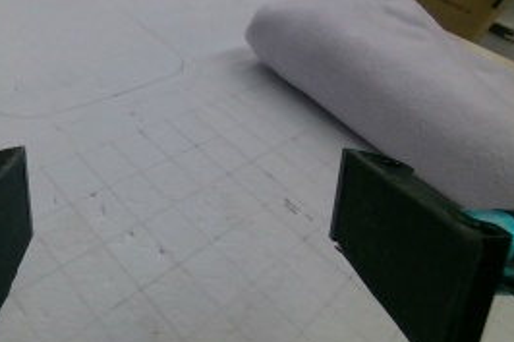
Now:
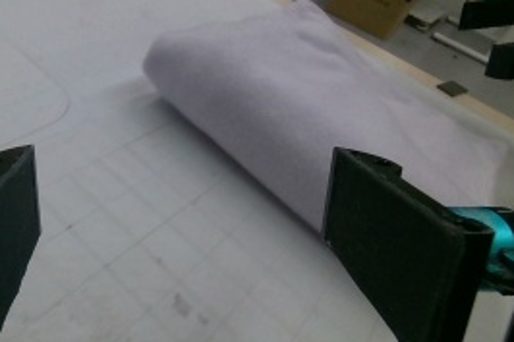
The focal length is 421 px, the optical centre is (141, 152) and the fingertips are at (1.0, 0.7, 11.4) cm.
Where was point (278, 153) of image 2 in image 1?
[370, 98]
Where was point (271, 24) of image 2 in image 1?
out of view
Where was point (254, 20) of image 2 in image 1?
out of view
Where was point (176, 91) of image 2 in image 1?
[276, 52]
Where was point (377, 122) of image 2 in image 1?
[464, 79]
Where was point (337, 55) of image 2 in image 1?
[422, 28]
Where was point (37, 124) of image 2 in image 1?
[161, 75]
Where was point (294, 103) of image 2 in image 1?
[384, 58]
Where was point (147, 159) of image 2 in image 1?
[252, 106]
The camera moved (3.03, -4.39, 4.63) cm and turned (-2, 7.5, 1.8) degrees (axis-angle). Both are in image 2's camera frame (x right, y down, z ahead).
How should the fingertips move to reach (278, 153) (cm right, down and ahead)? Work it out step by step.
Match in image 1: (370, 98)
Lens distortion: small
Corrected for the turn = (370, 98) rotated by (2, -7.5, -1.8) degrees = (302, 81)
Shift in y = 81 - 153 = -72 px
Pixels from centre = 81 - 152 = -71 px
Depth = (focal length * move down - pixels from centre * move ahead) / shift = (421 * (-4.39) - (-71) * 4.63) / (-72) = (-1848.19 - (-328.73)) / (-72) = -1519.46 / (-72) = 21.1 cm
Right of the camera = (x - centre x) * depth / focal length = (278 - 141) * 21.1 / 421 = 6.9 cm
Down from the camera = (y - centre y) * depth / focal length = (153 - 152) * 21.1 / 421 = 0.1 cm
Offset = (right, down, depth) - fingertips = (6.9, 0.1, 21.1) - (1.0, 0.7, 11.4) = (5.9, -0.6, 9.7) cm
Is that point where the fingertips would close? no
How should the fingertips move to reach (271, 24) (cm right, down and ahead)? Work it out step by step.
Match in image 1: out of view, so can't triangulate
Depth ~ 27.9 cm
Right of the camera = (x - centre x) * depth / focal length = (271 - 141) * 27.9 / 421 = 8.6 cm
Down from the camera = (y - centre y) * depth / focal length = (24 - 152) * 27.9 / 421 = -8.5 cm
Offset = (right, down, depth) - fingertips = (8.6, -8.5, 27.9) - (1.0, 0.7, 11.4) = (7.6, -9.2, 16.5) cm
Is that point where the fingertips would close? no
